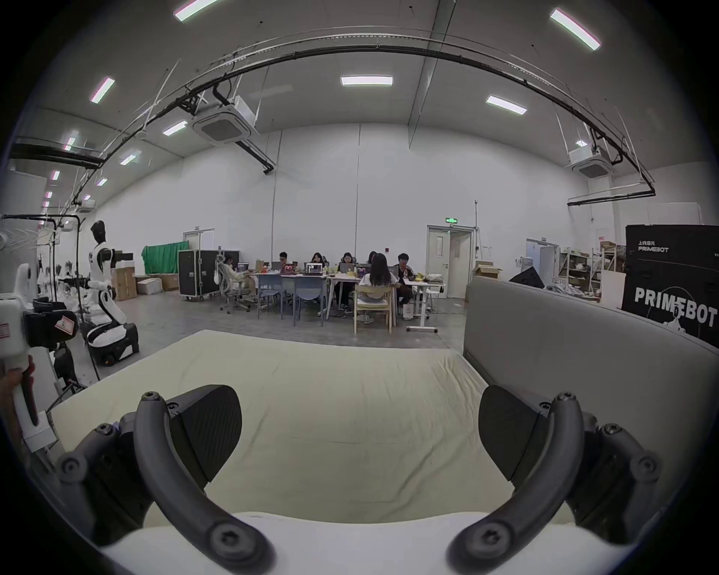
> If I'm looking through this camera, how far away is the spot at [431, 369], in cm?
110.1
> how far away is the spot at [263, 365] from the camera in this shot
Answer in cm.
107.1
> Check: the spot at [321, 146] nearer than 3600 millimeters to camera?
nope
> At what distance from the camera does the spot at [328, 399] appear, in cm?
82.9
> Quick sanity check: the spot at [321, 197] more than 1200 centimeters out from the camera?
nope
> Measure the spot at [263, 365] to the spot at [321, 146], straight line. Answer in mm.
6883
